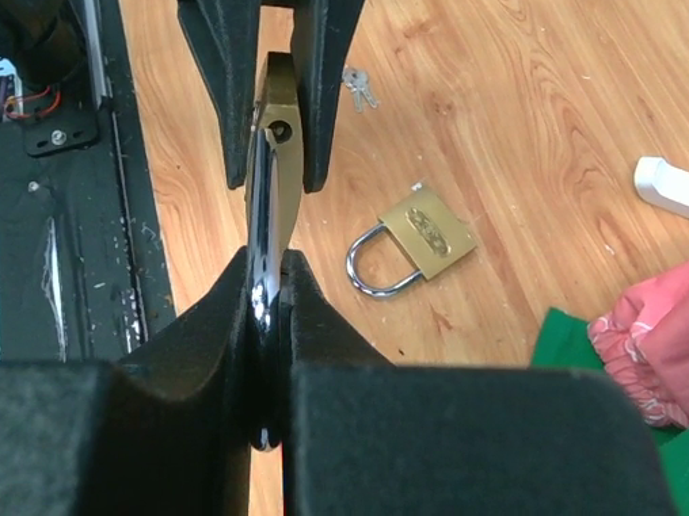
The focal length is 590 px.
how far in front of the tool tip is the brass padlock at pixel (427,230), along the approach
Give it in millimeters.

~196 mm

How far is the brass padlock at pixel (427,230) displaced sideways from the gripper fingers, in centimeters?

11.0 cm to the right

